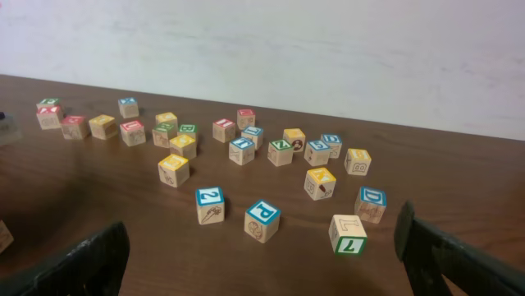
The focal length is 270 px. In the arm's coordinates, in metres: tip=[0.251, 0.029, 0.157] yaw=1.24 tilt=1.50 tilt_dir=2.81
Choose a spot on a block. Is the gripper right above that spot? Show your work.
Block: pixel (263, 214)
Going straight down, the gripper lands: below the picture
Error right in the picture ≈ 0.009 m
Error up in the picture ≈ 0.154 m
Picture right, in the arm's axes = (cos(yaw), sin(yaw)) = (cos(1.24), sin(1.24)) = (0.325, 0.946)
Picture up, in the arm's axes = (-sin(yaw), cos(yaw)) = (-0.946, 0.325)
Move = error right × picture right + error up × picture up = 0.009 × (0.325, 0.946) + 0.154 × (-0.946, 0.325) = (-0.143, 0.059) m
Goal = tip + move = (0.251, 0.029) + (-0.143, 0.059) = (0.108, 0.088) m
Length of the move = √((-0.143)² + 0.059²) = 0.155 m
Lined up (within 0.02 m)? 0.155 ≥ 0.02, so no
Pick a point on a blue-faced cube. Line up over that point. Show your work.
Blue-faced cube: pixel (371, 201)
Going straight down, the gripper lands: below the picture
Error right in the picture ≈ 0.142 m
Error up in the picture ≈ 0.188 m
Picture right, in the arm's axes = (cos(yaw), sin(yaw)) = (cos(1.24), sin(1.24)) = (0.325, 0.946)
Picture up, in the arm's axes = (-sin(yaw), cos(yaw)) = (-0.946, 0.325)
Move = error right × picture right + error up × picture up = 0.142 × (0.325, 0.946) + 0.188 × (-0.946, 0.325) = (-0.132, 0.195) m
Goal = tip + move = (0.251, 0.029) + (-0.132, 0.195) = (0.119, 0.224) m
Length of the move = √((-0.132)² + 0.195²) = 0.235 m
Lined up already (within 0.02 m)? 0.235 ≥ 0.02, so no
